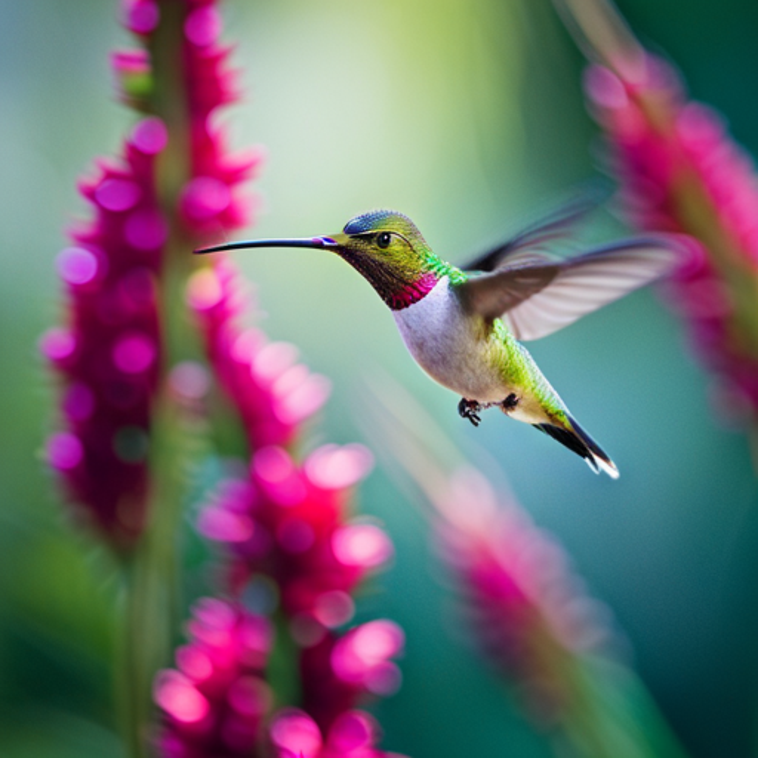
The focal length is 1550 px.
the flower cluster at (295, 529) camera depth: 0.329m
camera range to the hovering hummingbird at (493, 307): 0.273m
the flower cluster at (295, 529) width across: 0.033m
